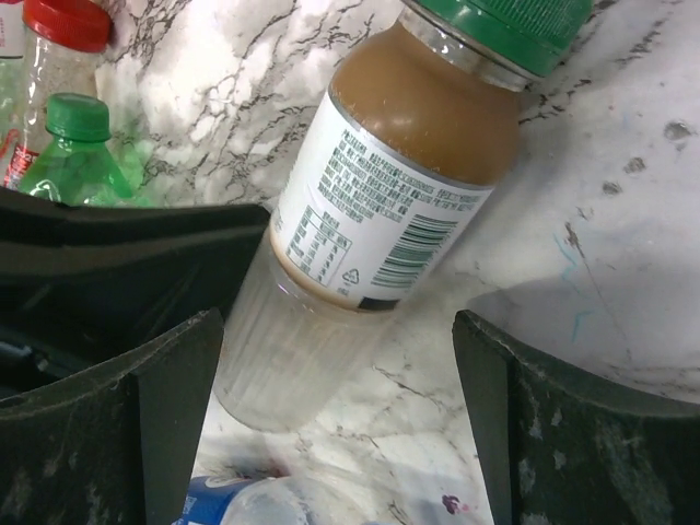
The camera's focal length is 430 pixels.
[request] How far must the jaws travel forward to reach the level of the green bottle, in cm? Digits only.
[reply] 12
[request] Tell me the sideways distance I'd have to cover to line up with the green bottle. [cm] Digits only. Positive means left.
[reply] +15
